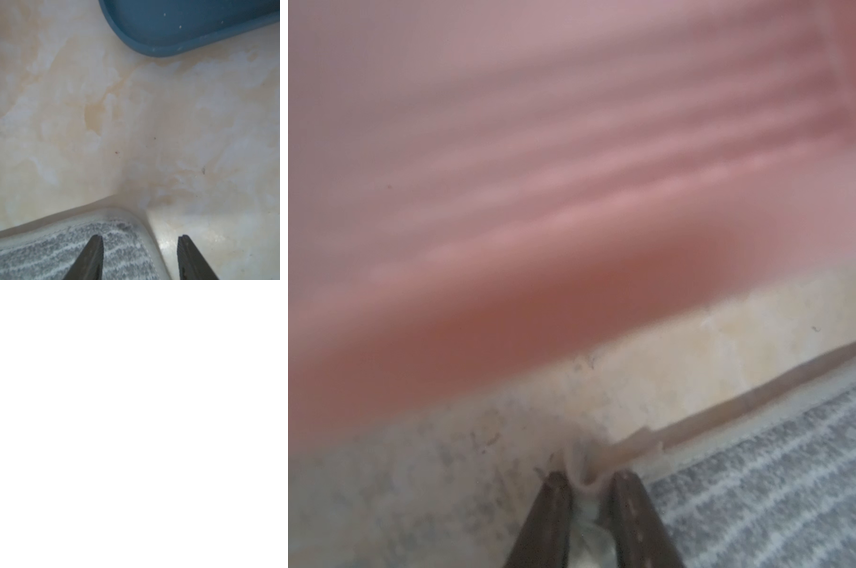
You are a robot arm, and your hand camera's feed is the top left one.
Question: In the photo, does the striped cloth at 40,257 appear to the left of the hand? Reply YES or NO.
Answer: YES

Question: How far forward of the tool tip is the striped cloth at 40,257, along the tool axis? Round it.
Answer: That'd be 0.01 m.

